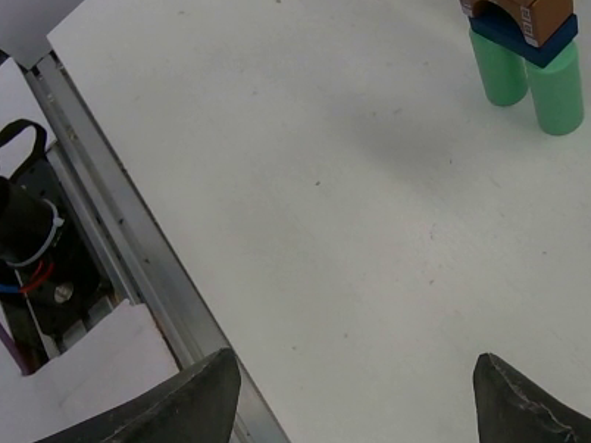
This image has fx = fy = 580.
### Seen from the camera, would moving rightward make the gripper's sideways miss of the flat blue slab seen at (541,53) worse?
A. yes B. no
B. no

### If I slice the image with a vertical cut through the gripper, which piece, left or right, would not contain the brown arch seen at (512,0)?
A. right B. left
B. left

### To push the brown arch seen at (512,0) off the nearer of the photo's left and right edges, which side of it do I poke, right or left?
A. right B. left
B. left

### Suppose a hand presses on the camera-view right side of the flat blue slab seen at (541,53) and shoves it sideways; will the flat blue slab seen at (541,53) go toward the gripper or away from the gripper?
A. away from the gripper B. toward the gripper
B. toward the gripper

